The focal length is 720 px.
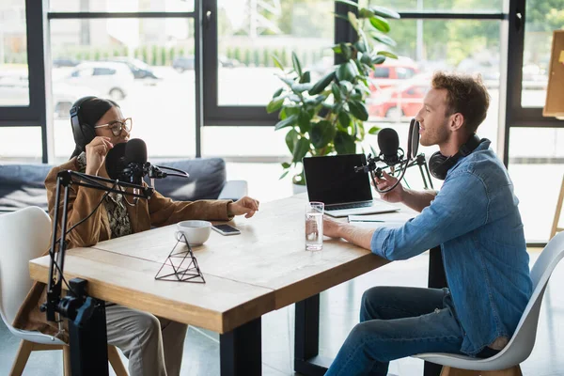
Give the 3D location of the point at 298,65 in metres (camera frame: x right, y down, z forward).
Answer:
(0.11, -0.78, 4.59)

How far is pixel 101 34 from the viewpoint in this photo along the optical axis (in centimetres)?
487

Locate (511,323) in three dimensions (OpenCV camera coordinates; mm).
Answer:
(679, 401, 2121)

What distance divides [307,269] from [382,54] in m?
2.83

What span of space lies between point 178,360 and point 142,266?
68 cm

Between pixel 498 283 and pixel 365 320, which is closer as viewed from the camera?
pixel 498 283

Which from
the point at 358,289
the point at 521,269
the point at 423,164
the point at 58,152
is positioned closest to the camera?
the point at 521,269

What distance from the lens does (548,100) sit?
4.52m

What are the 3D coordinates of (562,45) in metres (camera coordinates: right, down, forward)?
(1.76, -0.89, 4.51)

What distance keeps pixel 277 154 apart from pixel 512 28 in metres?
1.83

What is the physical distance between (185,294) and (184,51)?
335cm

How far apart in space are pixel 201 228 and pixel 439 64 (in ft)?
10.5

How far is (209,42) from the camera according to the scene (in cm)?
487

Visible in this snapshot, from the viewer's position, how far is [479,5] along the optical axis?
4.94m

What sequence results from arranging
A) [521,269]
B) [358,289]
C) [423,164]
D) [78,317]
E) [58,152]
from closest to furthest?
[78,317]
[521,269]
[423,164]
[358,289]
[58,152]

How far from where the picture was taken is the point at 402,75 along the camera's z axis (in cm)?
499

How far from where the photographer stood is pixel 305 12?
193 inches

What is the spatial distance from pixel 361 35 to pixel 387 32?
0.61 feet

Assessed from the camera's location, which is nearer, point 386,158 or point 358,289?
point 386,158

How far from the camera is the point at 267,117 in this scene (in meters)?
5.02

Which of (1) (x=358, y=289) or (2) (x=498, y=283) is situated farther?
(1) (x=358, y=289)

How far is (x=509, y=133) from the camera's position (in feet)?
16.5

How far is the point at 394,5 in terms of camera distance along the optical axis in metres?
4.93
